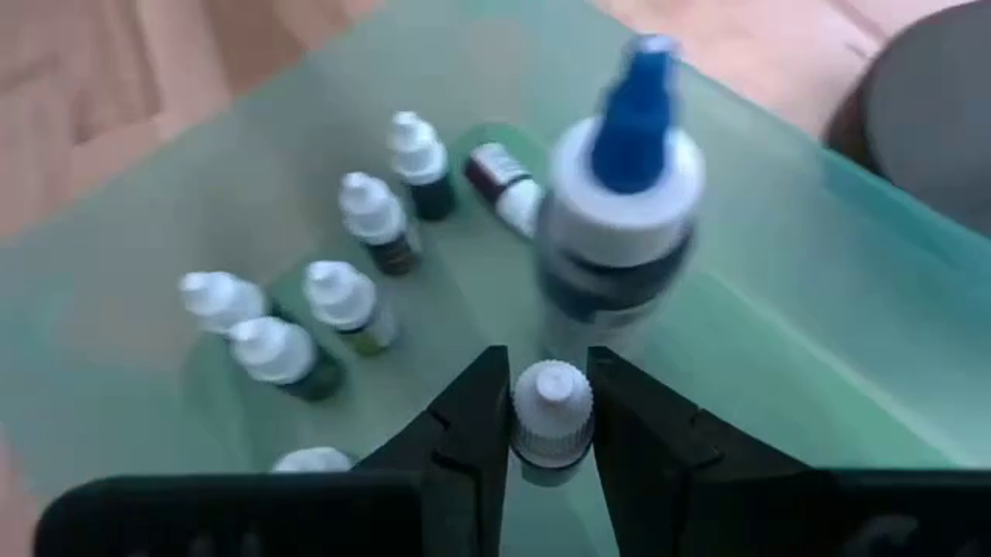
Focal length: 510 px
Asked to hand over the left-hand one of the two as seen in the picture, which would you give, the blue-capped bottle near (627, 167) or the small bottle near (349, 307)? the small bottle
To line the small bottle near (349, 307) up vertically with the blue-capped bottle near (627, 167) in the picture, must the small bottle near (349, 307) slide to the right? yes
To drag a selection box from the center of the blue-capped bottle near (627, 167) to the center of the small bottle near (349, 307) in top-origin pixel coordinates, would the y displacement be negative or positive? positive
If a fog effect that thickens with distance were added to this image, which of the blue-capped bottle near (627, 167) or the small bottle near (349, 307) would stay more clearly visible? the blue-capped bottle
In a depth image where larger numbers mean farther from the camera, which would have the larger value, the small bottle near (349, 307) or the blue-capped bottle near (627, 167)? the small bottle
